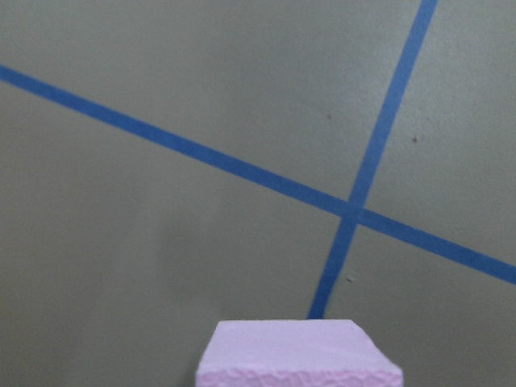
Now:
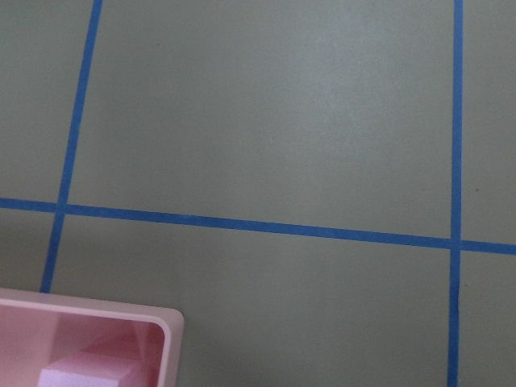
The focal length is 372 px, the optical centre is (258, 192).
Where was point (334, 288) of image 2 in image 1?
[147, 222]
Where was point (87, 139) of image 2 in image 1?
out of view
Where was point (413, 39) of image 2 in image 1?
out of view
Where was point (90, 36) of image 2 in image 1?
out of view
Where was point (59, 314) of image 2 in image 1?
out of view
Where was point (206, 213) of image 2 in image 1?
[16, 70]
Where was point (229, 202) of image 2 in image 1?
[51, 64]
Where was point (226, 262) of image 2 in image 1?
[14, 141]
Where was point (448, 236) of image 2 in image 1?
[347, 198]
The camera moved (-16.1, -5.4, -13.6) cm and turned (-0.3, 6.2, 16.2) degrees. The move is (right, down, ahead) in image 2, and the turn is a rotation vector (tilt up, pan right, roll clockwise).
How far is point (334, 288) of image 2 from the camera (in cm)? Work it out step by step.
Match in image 1: (147, 222)
Lens distortion: small
Without the rotation = (147, 222) rotated by (0.3, -6.2, -16.2) degrees = (115, 258)
Disparity in x = 115 - 334 = -219 px
Pixels from centre = 115 - 258 = -143 px
Depth = (focal length * move right - pixels from centre * move ahead) / disparity = (372 * (-16.1) - (-143) * (-13.6)) / (-219) = (-5989.2 - 1944.8) / (-219) = -7934 / (-219) = 36.2 cm
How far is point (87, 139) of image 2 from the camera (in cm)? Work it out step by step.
Match in image 1: out of view, so can't triangulate
Estimated depth: about 38.7 cm
